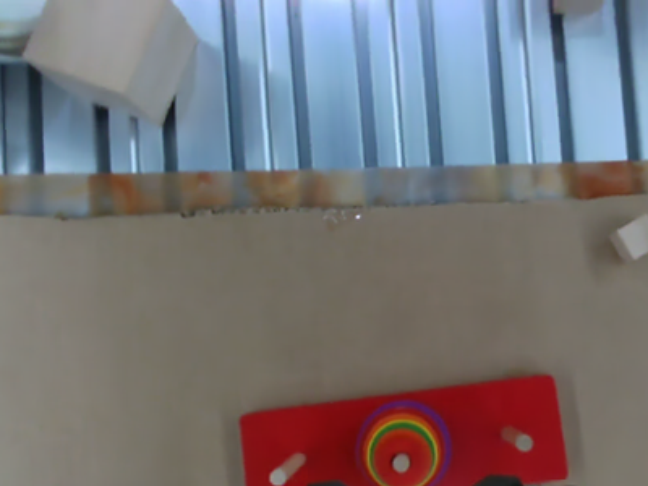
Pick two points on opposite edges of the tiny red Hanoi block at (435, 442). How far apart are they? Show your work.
Physical span ≈ 18.1 cm
Edges: (245, 467), (561, 426)
Apparent span = √((561 − 245)² + (467 − 426)²) = 319 px
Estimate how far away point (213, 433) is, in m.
0.426
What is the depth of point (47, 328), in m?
0.431
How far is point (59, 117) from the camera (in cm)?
44.8
